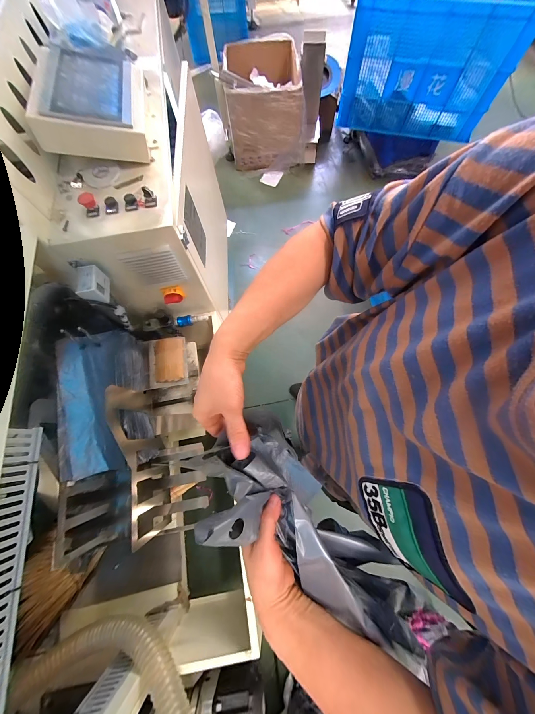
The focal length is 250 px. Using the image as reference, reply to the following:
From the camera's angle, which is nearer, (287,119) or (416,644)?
(416,644)

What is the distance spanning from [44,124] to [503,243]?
82.2 centimetres

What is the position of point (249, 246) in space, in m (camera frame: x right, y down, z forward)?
(-0.110, -0.725, 1.586)

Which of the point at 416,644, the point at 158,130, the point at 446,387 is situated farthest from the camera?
the point at 158,130

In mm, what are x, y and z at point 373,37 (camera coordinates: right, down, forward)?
(450, -1348, 1003)

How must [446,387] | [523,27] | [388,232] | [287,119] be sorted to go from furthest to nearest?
1. [287,119]
2. [523,27]
3. [388,232]
4. [446,387]

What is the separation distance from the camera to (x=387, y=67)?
1.069 m

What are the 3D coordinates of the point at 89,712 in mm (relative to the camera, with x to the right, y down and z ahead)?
(-382, 762, 557)

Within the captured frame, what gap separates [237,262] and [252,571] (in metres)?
1.506

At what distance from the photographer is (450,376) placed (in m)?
0.181

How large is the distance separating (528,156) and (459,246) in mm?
57

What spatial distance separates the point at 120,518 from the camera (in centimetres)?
78.6

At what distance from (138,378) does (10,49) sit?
792mm

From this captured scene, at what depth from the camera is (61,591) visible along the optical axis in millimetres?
851

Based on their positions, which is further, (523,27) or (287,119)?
(287,119)

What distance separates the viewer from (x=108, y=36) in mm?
719

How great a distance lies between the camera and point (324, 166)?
1.676 meters

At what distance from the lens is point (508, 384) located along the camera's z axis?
0.153 meters

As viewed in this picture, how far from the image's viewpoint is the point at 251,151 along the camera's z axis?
1.597 m

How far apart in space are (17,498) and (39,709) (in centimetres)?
86.1

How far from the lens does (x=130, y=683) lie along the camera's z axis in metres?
0.611

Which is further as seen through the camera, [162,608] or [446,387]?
[162,608]

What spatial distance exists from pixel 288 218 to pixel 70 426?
62.71 inches
